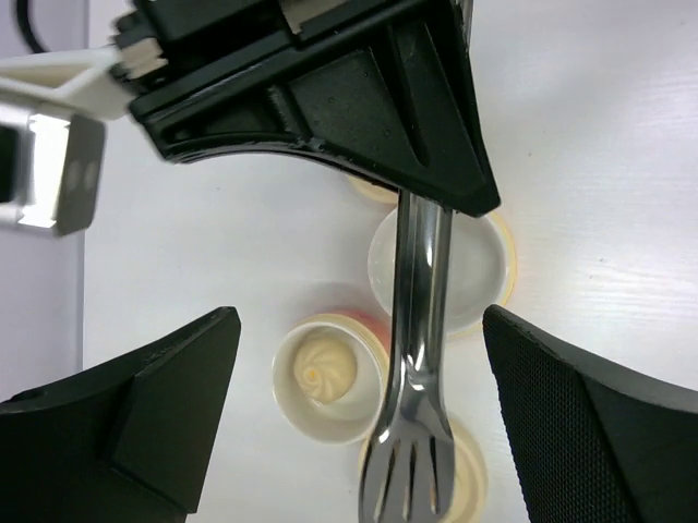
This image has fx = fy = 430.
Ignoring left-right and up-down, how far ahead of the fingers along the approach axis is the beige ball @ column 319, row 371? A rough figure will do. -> Approx. 8 centimeters.
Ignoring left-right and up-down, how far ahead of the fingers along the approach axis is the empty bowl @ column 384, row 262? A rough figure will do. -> Approx. 15 centimeters.
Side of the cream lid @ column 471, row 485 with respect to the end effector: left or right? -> Right.
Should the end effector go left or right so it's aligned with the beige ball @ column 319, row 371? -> Left.
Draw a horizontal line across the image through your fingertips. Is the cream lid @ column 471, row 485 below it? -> Yep.
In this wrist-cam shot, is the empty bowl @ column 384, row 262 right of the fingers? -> Yep.
